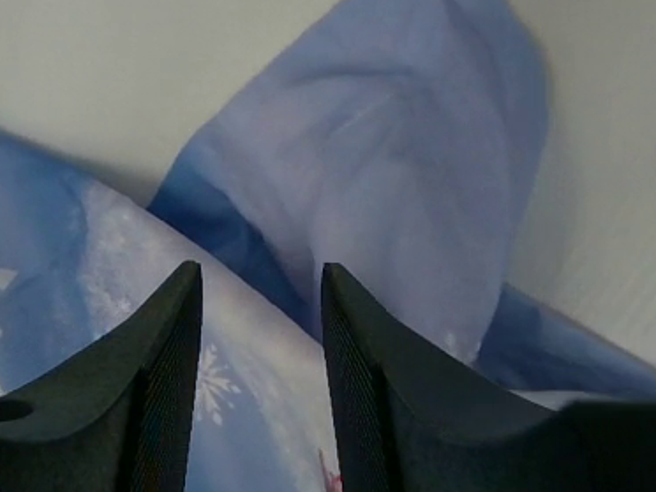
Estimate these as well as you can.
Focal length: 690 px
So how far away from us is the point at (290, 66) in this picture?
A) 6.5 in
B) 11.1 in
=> B)
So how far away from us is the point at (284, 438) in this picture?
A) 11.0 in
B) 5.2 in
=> A)
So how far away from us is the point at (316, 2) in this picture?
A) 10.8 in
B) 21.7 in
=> A)
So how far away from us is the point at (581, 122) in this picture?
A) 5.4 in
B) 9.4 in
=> B)
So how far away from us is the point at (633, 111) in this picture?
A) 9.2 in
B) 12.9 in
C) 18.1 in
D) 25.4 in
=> A)
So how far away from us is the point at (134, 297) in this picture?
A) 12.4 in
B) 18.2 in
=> A)
